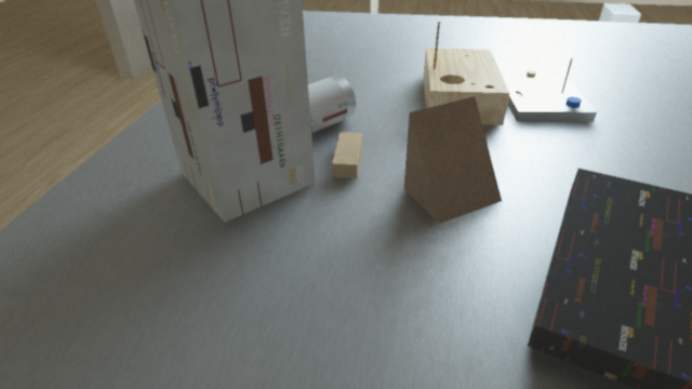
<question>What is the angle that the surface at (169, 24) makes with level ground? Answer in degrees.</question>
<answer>90 degrees</answer>
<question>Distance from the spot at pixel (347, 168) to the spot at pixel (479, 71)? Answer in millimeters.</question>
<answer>281 mm</answer>
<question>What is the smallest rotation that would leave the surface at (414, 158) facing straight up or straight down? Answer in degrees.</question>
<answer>90 degrees</answer>
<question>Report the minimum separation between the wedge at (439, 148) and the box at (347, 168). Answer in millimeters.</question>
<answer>56 mm</answer>
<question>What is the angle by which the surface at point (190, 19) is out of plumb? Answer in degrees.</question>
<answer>0 degrees</answer>
